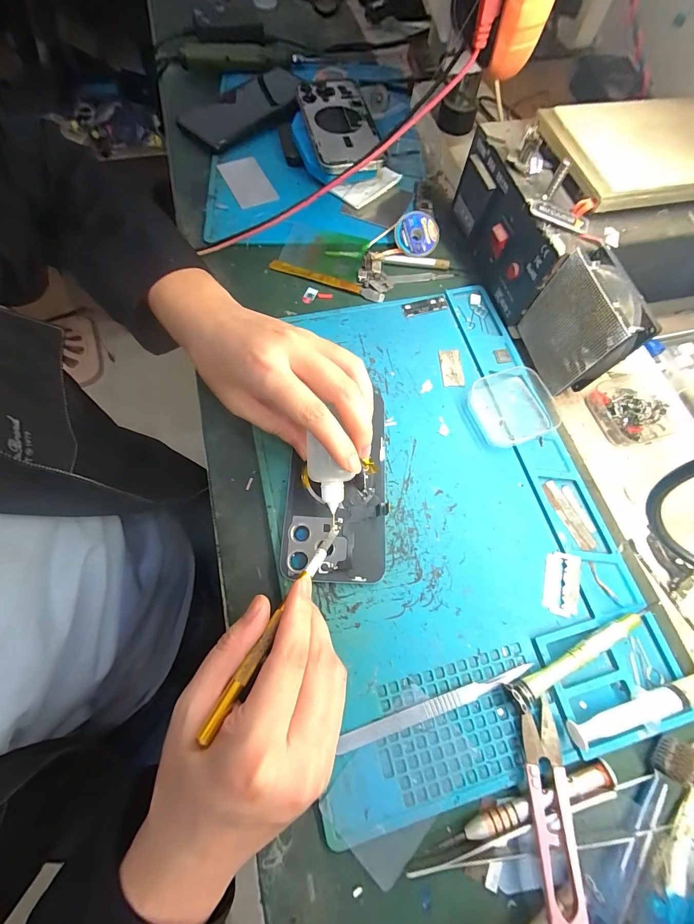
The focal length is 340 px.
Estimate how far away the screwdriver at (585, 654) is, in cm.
22.6
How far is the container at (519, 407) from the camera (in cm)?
29.0
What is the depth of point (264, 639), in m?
0.201
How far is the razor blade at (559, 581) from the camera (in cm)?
24.6
